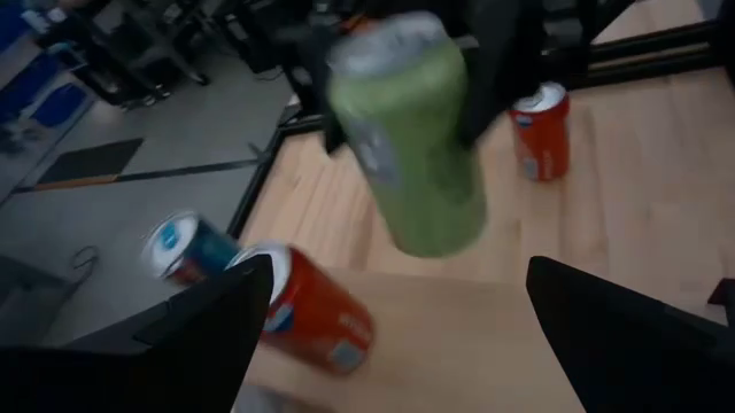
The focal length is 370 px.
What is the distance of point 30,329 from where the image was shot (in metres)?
2.23

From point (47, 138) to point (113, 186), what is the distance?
2223 millimetres

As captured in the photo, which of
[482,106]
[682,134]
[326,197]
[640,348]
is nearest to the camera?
[640,348]

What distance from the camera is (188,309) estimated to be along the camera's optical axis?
0.07 m

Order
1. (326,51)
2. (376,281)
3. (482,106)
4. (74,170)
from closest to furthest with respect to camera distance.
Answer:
(482,106) < (326,51) < (376,281) < (74,170)

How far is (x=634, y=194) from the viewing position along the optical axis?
0.44 meters

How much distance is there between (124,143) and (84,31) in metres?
0.93

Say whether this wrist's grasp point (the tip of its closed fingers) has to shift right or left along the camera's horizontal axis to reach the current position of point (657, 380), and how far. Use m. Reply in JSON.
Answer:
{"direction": "right", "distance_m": 0.041}

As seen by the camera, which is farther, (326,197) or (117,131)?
(117,131)

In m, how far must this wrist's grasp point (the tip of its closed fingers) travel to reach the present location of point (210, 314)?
0.06

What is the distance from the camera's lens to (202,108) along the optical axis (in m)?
3.06

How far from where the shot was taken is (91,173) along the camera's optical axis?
10.500 ft

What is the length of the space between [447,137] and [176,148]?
3.09 meters

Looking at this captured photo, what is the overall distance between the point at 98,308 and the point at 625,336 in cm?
262.6

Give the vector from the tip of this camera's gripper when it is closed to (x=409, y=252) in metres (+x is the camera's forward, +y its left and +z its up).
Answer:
(0.110, -0.013, -0.006)

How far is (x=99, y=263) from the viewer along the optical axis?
2.35 metres

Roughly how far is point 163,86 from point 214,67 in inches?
21.75

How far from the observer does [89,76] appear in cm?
340.7

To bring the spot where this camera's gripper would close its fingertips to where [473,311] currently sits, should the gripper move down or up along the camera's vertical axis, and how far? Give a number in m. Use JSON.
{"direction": "down", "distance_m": 0.060}

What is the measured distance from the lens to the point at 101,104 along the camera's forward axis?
4191 mm

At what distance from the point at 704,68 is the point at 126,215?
297.2 centimetres

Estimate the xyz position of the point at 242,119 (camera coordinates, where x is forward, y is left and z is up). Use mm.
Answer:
(2680, 918, 655)

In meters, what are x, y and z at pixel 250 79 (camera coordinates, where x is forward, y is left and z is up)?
(3.010, 0.968, 1.064)

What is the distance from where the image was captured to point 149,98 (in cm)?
357.0

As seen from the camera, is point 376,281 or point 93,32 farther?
point 93,32

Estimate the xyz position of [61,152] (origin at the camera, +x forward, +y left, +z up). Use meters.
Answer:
(3.831, 3.215, 0.610)

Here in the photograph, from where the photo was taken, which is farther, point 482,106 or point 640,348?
point 482,106
